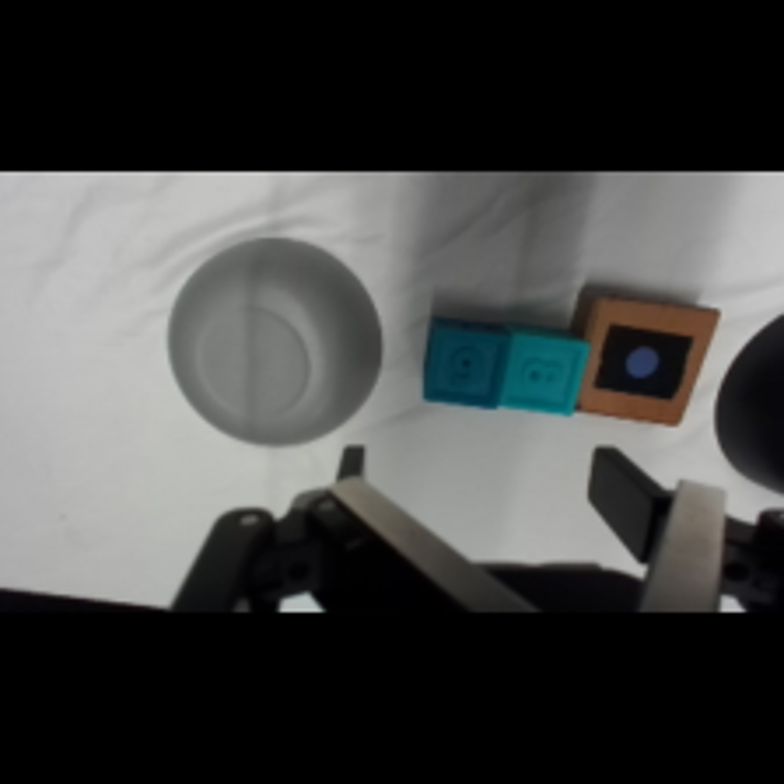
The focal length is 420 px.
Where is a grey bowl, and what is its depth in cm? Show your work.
Location: (274, 341)
Edges: (200, 268), (348, 417)
Size in the image = sqrt((348 - 200)**2 + (417 - 268)**2) = 210 px
Real size ~ 15.8 cm
Distance from the camera = focal length * real size / size in the image = 420 * 15.8 / 210 = 31.6 cm
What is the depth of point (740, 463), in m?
0.37
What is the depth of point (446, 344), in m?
0.31
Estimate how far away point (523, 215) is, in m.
0.33
